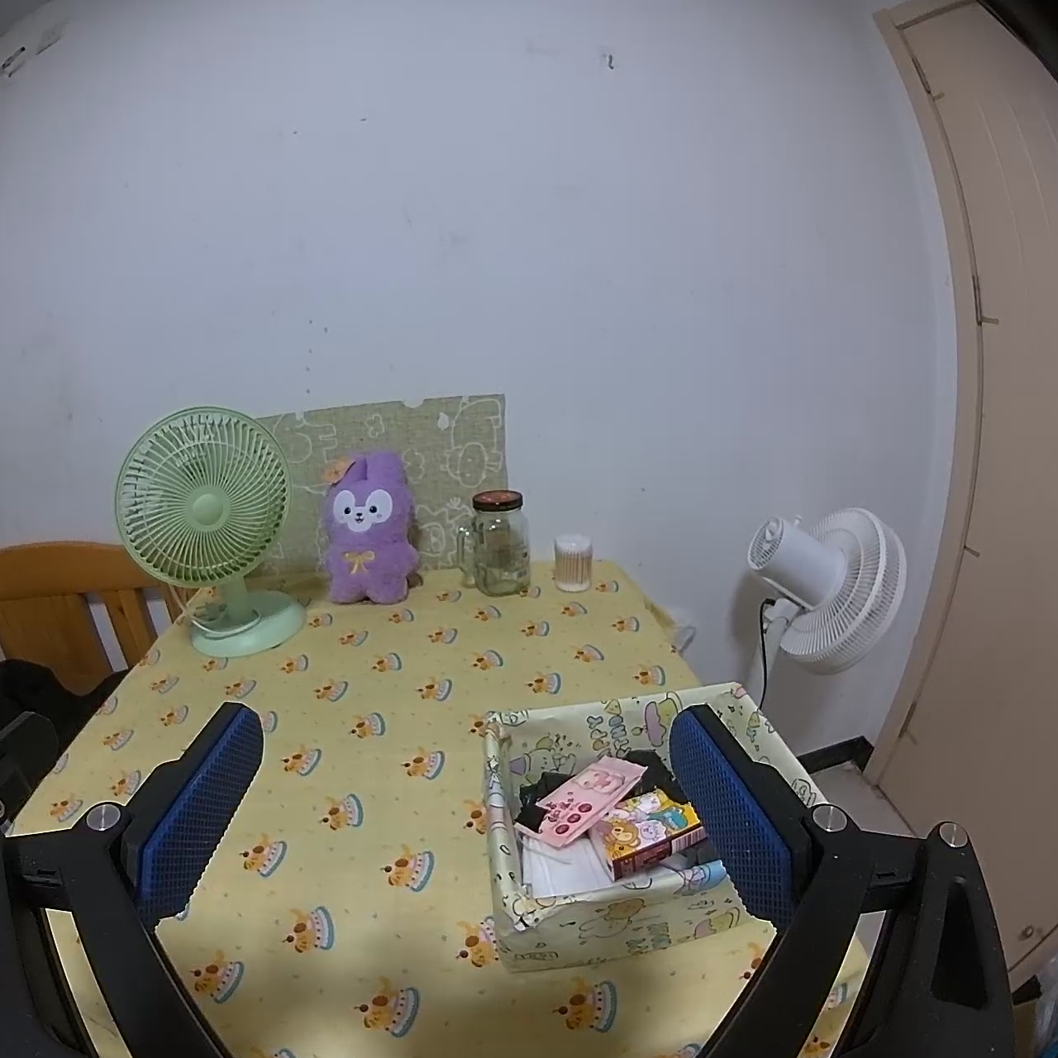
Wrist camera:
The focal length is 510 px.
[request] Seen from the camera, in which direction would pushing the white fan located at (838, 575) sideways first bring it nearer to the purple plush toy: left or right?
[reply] left
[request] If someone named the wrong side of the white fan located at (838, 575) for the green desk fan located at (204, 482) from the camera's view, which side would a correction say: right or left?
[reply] left
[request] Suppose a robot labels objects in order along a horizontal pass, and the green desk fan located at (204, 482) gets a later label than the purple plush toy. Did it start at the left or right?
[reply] right
